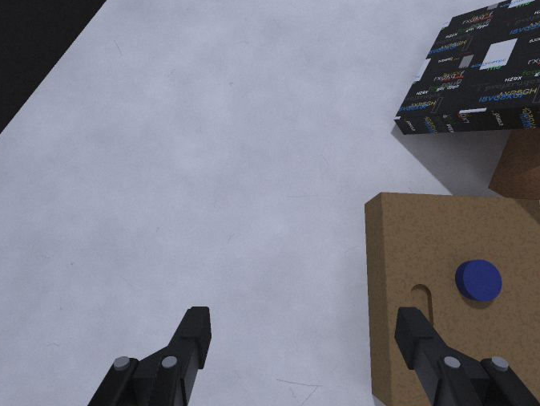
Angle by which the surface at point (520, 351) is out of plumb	90 degrees
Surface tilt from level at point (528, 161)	90 degrees
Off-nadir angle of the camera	15 degrees
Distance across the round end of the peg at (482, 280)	2.6cm
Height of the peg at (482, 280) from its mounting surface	0.9cm
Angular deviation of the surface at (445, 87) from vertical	38 degrees
